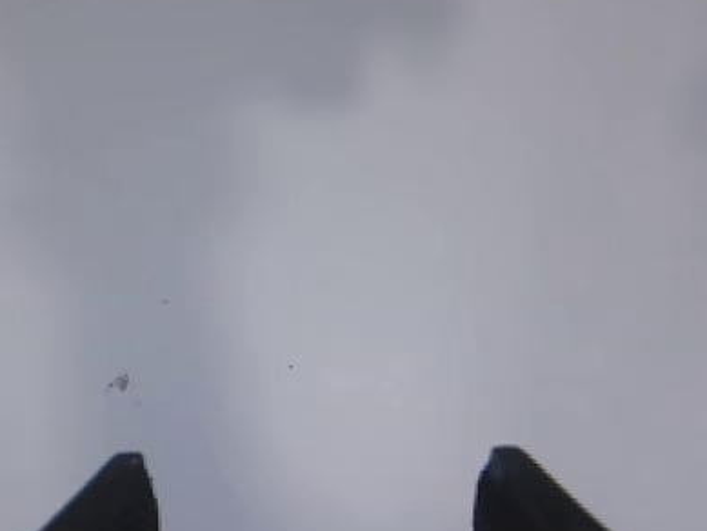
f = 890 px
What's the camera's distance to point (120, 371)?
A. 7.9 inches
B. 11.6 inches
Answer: B. 11.6 inches
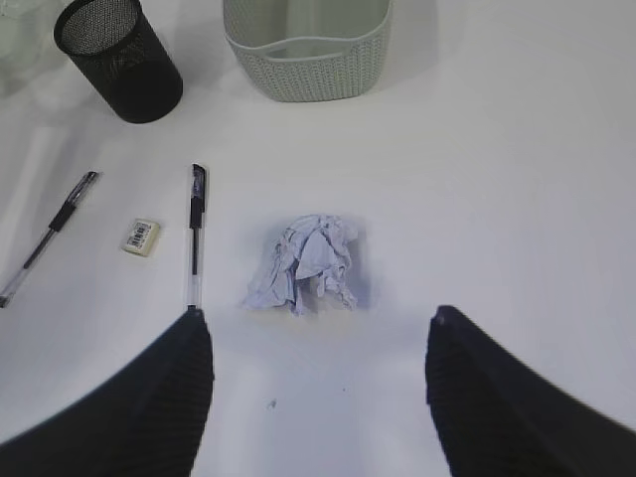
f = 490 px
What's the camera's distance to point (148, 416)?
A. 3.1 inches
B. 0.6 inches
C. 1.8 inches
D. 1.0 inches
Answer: A. 3.1 inches
